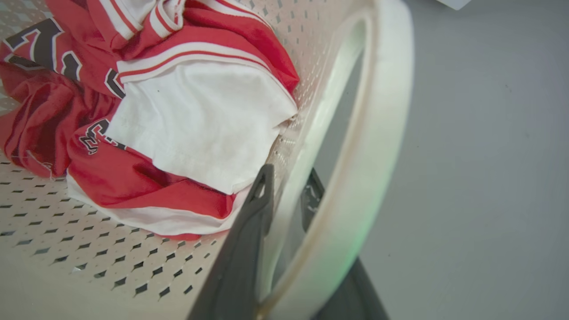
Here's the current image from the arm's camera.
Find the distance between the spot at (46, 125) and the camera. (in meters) 0.195 m
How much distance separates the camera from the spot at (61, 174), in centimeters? 20.9 cm
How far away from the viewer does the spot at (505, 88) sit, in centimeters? 39.0 cm
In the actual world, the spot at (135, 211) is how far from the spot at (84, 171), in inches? 2.5 in
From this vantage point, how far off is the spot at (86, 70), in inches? 7.5 in
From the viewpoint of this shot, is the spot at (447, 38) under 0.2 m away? no
